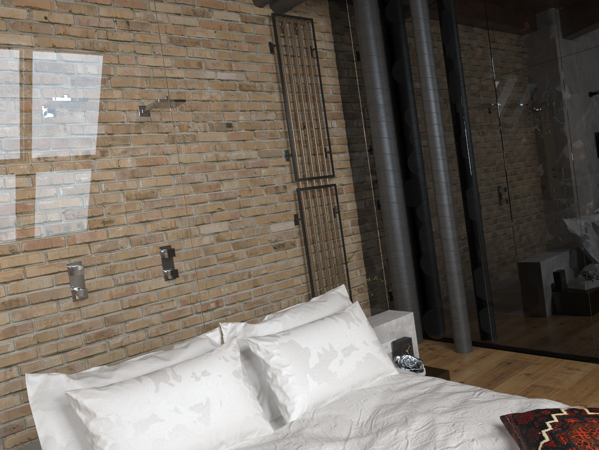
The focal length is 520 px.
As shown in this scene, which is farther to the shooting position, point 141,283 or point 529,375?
point 529,375

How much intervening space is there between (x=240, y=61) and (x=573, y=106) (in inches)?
84.1

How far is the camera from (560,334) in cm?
360

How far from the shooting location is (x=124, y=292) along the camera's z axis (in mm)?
2436

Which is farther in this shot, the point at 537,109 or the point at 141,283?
the point at 537,109

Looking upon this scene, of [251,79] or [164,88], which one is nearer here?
[164,88]

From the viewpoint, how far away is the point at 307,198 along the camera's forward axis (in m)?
3.18

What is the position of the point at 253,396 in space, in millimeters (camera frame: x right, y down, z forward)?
(-191, 712, 2159)

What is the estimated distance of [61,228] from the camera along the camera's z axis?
227 cm

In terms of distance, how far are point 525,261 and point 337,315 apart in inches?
70.9

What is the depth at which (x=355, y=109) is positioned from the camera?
3.49 m

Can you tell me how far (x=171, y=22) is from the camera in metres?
2.66

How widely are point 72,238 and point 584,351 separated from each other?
326cm

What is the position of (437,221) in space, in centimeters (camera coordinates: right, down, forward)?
(113, -3, 425)

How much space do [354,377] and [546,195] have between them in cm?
202

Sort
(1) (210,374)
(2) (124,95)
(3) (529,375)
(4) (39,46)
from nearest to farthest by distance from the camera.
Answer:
1. (1) (210,374)
2. (4) (39,46)
3. (2) (124,95)
4. (3) (529,375)

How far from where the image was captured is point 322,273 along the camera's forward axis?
3221 mm

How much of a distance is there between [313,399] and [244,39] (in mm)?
1972

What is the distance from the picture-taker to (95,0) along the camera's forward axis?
95.4 inches

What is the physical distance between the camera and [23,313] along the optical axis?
216cm

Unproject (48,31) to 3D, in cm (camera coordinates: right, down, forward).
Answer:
(-110, -85, 229)

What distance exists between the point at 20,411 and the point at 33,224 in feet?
2.52

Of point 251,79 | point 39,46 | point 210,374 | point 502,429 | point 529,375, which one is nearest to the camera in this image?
point 502,429
